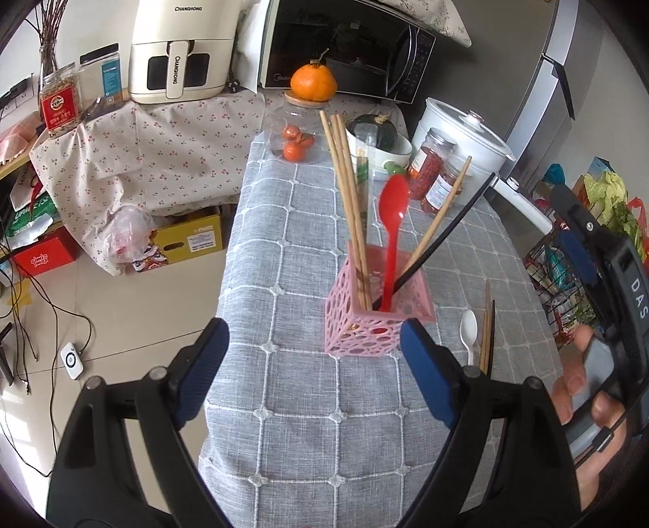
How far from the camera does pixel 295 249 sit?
12.62 inches

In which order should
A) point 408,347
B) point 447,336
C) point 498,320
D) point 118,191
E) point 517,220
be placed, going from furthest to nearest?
point 517,220 > point 118,191 > point 498,320 > point 447,336 > point 408,347

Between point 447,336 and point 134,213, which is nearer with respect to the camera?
point 447,336

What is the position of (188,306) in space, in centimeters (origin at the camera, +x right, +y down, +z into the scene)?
(-30.6, 12.6, 55.0)

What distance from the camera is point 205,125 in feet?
1.460

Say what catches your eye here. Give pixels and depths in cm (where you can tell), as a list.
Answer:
- pink perforated holder [375,309]
- white pot [467,142]: 37.2 cm
- white spoon [469,331]: 28.9 cm
- dark squash [375,134]: 41.7 cm
- grey checked tablecloth [300,252]: 32.1 cm
- microwave [345,53]: 40.8 cm

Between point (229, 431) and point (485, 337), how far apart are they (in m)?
0.348

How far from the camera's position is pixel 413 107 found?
696 mm

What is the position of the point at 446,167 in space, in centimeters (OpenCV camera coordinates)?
(23.3, -15.4, 37.2)

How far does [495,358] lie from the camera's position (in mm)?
270

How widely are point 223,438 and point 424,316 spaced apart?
21.0 cm

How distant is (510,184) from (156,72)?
785mm

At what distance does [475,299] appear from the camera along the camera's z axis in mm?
335

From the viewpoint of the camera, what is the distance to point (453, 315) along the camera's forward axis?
309 mm

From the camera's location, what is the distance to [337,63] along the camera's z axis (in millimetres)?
425

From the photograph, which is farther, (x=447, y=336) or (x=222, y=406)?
(x=447, y=336)

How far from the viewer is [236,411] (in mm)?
189

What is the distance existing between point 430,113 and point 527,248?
1.213 metres
